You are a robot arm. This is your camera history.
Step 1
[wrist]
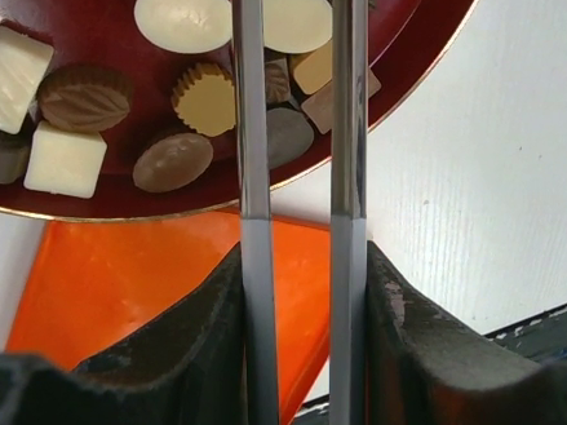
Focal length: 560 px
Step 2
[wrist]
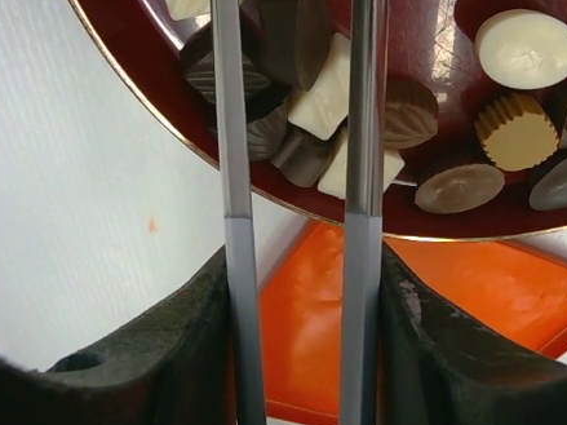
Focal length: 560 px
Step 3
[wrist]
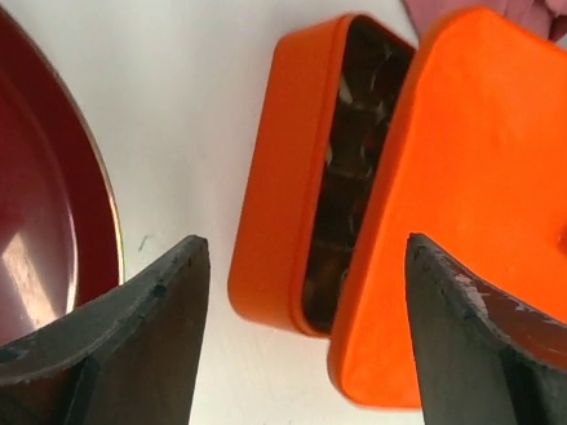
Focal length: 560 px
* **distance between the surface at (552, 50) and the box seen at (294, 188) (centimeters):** 14.2
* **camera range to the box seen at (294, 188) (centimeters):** 29.7
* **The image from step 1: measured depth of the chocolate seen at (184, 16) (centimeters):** 21.0
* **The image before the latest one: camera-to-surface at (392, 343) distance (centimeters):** 10.0
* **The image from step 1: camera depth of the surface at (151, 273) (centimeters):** 29.4
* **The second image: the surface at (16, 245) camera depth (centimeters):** 27.1
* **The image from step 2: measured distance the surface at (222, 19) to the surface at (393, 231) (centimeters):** 14.9
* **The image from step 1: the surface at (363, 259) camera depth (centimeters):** 10.8
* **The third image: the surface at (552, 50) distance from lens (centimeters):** 24.4
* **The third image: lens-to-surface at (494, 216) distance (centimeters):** 25.7
